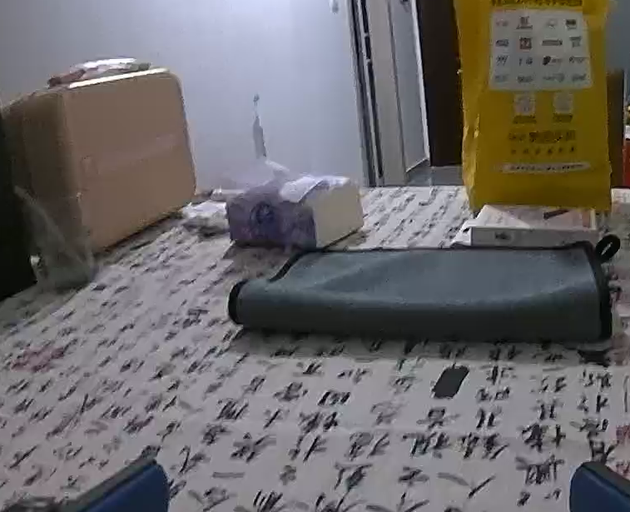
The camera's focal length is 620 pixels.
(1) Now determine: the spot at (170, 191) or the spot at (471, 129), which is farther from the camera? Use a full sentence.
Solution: Between the spot at (170, 191) and the spot at (471, 129), the greater distance from the camera belongs to the spot at (170, 191).
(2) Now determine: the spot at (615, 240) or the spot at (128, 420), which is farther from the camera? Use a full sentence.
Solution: Between the spot at (615, 240) and the spot at (128, 420), the greater distance from the camera belongs to the spot at (615, 240).
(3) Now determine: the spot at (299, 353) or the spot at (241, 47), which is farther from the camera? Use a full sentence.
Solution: Between the spot at (299, 353) and the spot at (241, 47), the greater distance from the camera belongs to the spot at (241, 47).
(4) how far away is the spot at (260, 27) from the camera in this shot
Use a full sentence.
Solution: From the lens, the spot at (260, 27) is about 120.1 inches away.
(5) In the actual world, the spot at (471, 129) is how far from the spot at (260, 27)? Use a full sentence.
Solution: As the crow flies, the spot at (471, 129) to the spot at (260, 27) is 100.9 inches.
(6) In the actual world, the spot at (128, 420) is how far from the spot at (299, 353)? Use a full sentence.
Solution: The spot at (128, 420) and the spot at (299, 353) sit about 5.3 inches from each other.
